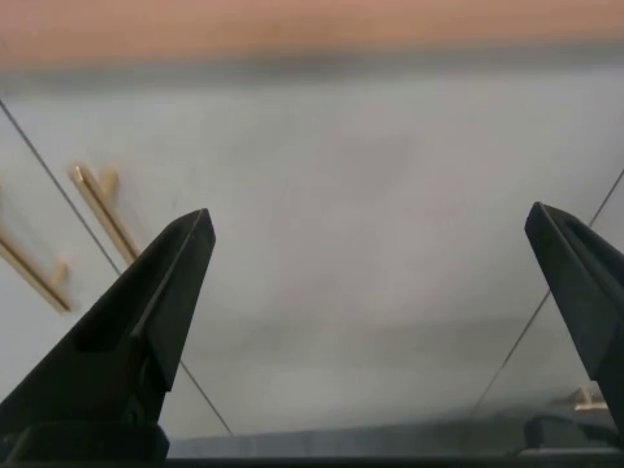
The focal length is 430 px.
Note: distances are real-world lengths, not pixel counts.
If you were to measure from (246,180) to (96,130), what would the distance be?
3.53 inches

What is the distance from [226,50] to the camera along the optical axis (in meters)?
0.20

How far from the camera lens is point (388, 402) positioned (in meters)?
0.66

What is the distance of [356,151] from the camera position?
0.876ft

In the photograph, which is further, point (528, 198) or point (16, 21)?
point (528, 198)

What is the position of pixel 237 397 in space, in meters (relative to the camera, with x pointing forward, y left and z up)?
(0.611, 0.106, -0.235)

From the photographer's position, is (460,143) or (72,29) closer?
(72,29)

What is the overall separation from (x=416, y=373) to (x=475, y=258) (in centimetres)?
27.0

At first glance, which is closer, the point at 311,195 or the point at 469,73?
the point at 469,73

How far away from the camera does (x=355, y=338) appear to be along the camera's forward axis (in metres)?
0.48

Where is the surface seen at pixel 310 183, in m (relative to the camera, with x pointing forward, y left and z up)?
(0.288, 0.000, 0.034)

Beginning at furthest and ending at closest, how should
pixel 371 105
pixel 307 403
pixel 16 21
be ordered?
pixel 307 403
pixel 371 105
pixel 16 21

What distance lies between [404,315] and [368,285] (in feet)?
0.26

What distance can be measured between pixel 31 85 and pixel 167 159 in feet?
0.25

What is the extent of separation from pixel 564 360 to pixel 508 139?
448 millimetres

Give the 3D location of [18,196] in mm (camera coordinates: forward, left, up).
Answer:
(287, 191, 24)

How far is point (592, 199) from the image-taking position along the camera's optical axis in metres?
0.31

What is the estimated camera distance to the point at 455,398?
669 mm

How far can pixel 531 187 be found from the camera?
0.982ft

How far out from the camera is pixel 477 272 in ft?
1.26

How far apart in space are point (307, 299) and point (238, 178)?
0.546ft

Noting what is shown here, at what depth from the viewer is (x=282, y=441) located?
0.83 meters

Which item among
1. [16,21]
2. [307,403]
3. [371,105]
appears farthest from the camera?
[307,403]
